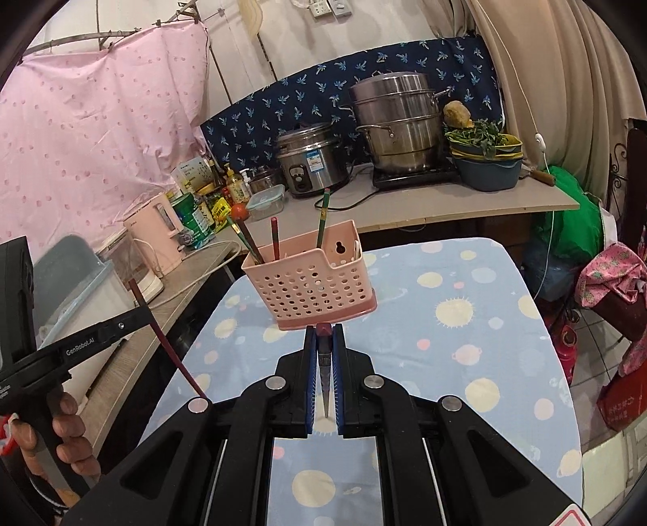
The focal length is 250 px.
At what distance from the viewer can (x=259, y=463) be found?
0.145ft

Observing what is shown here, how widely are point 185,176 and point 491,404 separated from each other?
1317 millimetres

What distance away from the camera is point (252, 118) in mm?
1005

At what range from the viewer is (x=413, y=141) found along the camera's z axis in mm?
630

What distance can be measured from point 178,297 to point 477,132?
878 millimetres

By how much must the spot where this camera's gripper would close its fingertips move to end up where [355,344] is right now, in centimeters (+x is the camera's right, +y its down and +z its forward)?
(4.5, 7.4, 23.9)

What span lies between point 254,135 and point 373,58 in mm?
673

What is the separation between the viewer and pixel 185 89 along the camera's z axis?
0.845 meters

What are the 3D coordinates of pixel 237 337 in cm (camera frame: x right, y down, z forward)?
(-17.6, 13.2, 47.2)

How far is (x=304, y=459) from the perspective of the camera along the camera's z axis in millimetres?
243

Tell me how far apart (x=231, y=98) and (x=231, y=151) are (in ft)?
1.022

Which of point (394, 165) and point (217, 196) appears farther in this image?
point (217, 196)

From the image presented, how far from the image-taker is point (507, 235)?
0.632 meters

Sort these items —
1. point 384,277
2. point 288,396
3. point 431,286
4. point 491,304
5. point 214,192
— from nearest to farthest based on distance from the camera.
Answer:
point 288,396 < point 491,304 < point 431,286 < point 384,277 < point 214,192

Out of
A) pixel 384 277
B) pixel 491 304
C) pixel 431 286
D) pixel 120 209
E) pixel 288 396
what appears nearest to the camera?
pixel 288 396

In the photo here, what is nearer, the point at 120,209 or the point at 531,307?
the point at 531,307

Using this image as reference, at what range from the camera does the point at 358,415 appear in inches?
2.60

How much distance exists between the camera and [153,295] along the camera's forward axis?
59.4cm

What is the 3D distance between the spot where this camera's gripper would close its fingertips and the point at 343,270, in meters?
0.246

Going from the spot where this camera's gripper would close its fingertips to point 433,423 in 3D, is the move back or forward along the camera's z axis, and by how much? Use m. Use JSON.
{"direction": "back", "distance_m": 0.069}

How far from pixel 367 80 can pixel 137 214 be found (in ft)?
2.658

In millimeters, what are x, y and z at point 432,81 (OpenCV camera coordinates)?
(448, -797, 749)

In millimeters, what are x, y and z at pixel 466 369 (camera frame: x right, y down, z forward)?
(182, 125, 268)

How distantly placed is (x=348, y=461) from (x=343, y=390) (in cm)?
23.7

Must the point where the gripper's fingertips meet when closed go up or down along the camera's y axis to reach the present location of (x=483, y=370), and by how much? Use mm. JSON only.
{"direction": "down", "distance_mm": 89}

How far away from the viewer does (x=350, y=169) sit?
3.562ft

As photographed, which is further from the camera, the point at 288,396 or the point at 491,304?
the point at 491,304
